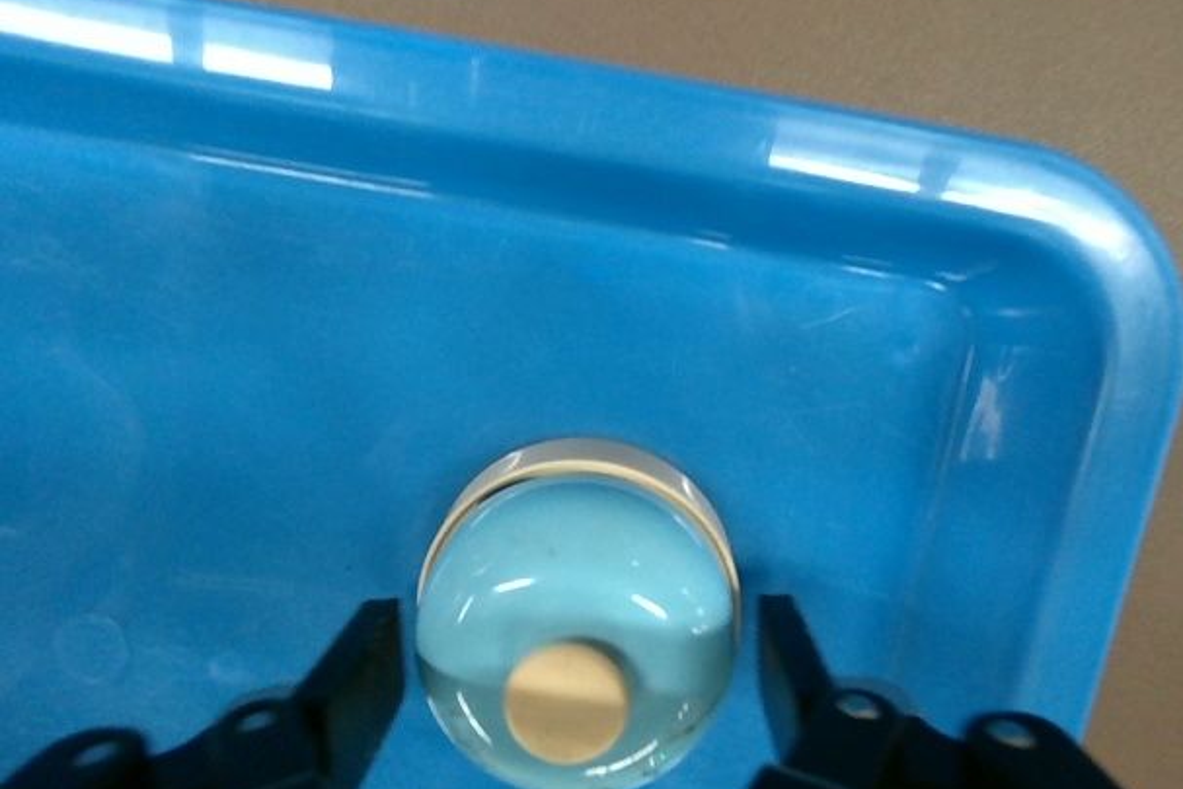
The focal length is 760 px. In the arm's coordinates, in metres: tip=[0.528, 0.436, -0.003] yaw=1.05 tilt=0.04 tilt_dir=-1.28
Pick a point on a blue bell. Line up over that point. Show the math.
Blue bell: at (579, 630)
Where the gripper would land: (578, 622)
Offset right in the image ≈ 0.003 m
Offset up in the image ≈ 0.020 m
Image right, in the arm's axes = (cos(yaw), sin(yaw)) = (cos(1.05), sin(1.05)) = (0.498, 0.867)
Image up, in the arm's axes = (-sin(yaw), cos(yaw)) = (-0.867, 0.498)
Move = offset right × image right + offset up × image up = 0.003 × (0.498, 0.867) + 0.020 × (-0.867, 0.498) = (-0.016, 0.013) m
Target = tip + move = (0.528, 0.436) + (-0.016, 0.013) = (0.512, 0.449) m
Length of the move = √((-0.016)² + 0.013²) = 0.021 m
Lined up before moving (within 0.02 m)? 0.021 ≥ 0.02, so no
